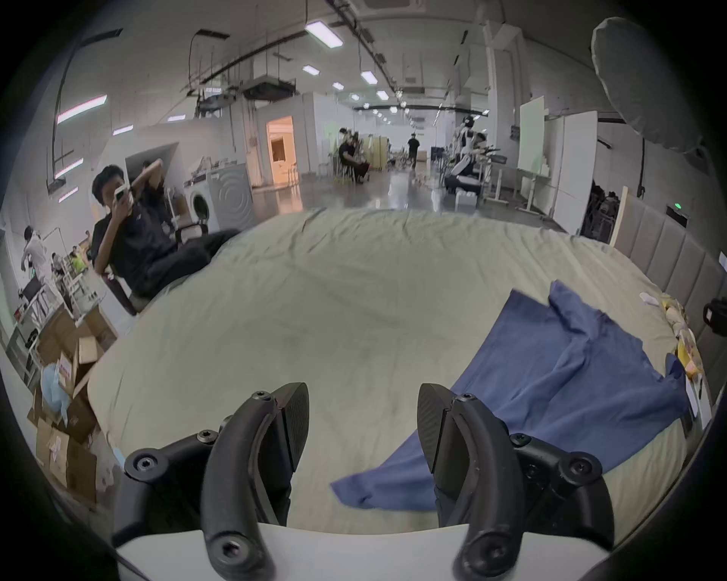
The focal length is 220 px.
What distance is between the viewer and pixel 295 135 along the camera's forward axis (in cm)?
549.4

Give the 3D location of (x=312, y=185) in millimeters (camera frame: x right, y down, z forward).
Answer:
(-1334, -2811, 5144)

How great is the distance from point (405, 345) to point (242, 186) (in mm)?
2551

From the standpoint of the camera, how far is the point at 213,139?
4.667m

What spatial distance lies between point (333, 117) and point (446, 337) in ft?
26.020

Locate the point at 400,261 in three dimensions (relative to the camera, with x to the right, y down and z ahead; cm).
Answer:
(9.2, -7.5, 52.6)

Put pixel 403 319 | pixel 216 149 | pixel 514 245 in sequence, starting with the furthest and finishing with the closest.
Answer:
pixel 216 149
pixel 514 245
pixel 403 319

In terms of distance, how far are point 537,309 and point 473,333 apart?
17.1 cm

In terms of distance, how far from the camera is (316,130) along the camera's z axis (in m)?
5.319

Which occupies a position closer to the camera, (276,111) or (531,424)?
(531,424)

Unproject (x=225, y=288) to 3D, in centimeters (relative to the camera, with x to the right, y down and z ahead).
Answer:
(-35.2, -0.8, 47.7)

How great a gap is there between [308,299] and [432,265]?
0.301 metres

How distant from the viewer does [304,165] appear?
19.807 feet

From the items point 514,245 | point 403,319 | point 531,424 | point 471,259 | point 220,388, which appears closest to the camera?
point 531,424

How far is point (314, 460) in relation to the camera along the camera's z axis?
191 millimetres

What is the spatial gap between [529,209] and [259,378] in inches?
166.33

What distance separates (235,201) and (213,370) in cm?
233.3

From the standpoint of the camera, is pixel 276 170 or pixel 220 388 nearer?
pixel 220 388

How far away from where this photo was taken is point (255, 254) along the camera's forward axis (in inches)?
24.46

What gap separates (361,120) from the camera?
558.6 centimetres

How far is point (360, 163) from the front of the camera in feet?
14.054

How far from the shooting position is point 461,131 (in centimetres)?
287.3

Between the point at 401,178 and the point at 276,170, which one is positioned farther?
the point at 276,170
